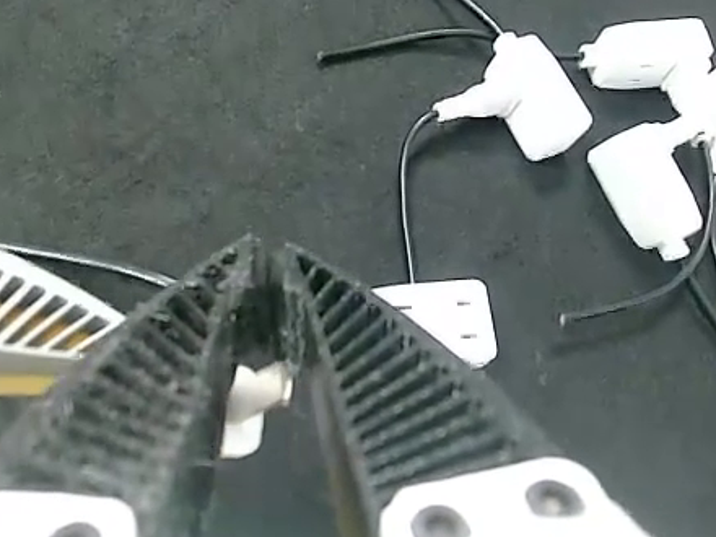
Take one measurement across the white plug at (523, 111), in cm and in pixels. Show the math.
True size ~ 4.8 cm
Edge pixels: (484, 75), (565, 150)
Size in the image = sqrt((565 - 484)**2 + (150 - 75)**2) = 110 px
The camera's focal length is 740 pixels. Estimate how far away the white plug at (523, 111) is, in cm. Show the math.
Depth = focal length * true size / size in the image = 740 * 4.8 / 110 = 32.3 cm
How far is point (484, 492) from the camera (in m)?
0.079
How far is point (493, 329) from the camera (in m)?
0.294
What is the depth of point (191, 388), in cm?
9.0
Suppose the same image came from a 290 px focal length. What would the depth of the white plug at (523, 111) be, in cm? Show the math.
Depth = focal length * true size / size in the image = 290 * 4.8 / 110 = 12.7 cm
